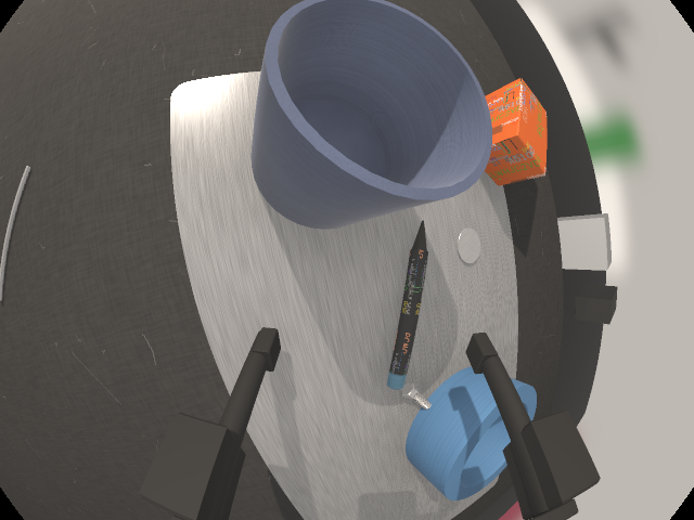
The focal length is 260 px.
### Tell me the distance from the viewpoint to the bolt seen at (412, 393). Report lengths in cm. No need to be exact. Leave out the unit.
14

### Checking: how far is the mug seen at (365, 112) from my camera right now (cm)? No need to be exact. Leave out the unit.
13

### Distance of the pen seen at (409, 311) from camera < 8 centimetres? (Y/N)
N.

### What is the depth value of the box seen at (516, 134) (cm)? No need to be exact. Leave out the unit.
13

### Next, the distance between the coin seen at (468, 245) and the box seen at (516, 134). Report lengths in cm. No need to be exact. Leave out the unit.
8

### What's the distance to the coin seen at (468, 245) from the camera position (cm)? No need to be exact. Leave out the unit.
17

